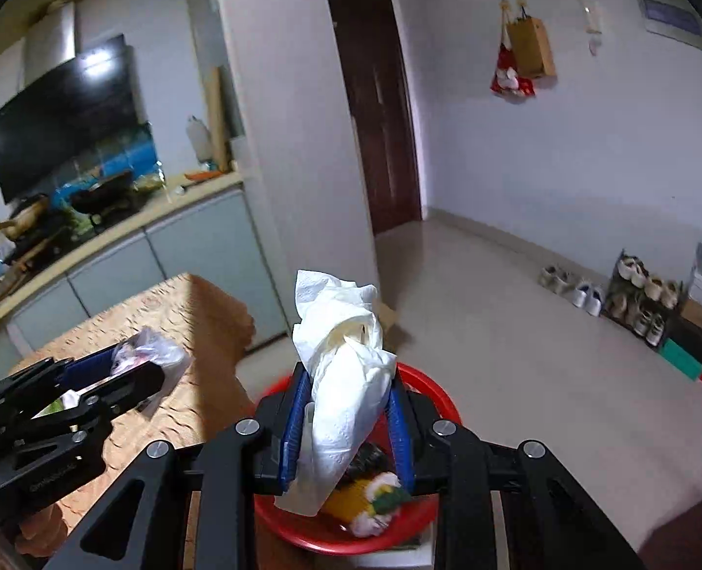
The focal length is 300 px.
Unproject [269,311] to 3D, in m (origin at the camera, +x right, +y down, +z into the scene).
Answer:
(-0.342, 0.109, 1.236)

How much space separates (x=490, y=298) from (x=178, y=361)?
145.0cm

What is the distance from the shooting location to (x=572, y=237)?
4.290 feet

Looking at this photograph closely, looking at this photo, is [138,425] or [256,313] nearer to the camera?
[138,425]

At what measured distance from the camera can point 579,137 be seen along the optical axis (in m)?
1.02

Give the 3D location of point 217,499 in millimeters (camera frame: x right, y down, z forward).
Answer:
(-29, 46, 47)

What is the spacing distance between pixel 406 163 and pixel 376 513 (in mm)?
2124

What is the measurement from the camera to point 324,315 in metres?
0.11

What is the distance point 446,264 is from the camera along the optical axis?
1.68 metres

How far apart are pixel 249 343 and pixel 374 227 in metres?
1.58

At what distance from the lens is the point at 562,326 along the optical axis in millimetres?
1107

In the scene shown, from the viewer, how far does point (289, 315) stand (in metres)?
1.21

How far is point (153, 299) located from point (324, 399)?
55.3 cm

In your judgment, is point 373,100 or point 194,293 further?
point 373,100

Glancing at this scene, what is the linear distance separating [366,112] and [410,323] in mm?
1362

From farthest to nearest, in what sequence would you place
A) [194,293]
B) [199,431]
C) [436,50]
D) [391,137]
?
[391,137] → [436,50] → [194,293] → [199,431]

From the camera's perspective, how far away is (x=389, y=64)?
162.1 centimetres

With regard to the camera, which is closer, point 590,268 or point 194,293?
point 194,293

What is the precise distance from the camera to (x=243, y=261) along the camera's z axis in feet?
3.55

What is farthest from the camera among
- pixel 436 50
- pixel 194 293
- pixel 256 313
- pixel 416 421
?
pixel 436 50

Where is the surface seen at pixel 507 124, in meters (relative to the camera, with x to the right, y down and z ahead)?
(0.877, -0.908, 1.346)

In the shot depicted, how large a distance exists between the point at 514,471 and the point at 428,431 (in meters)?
0.03

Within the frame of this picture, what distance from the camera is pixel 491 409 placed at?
0.88 m
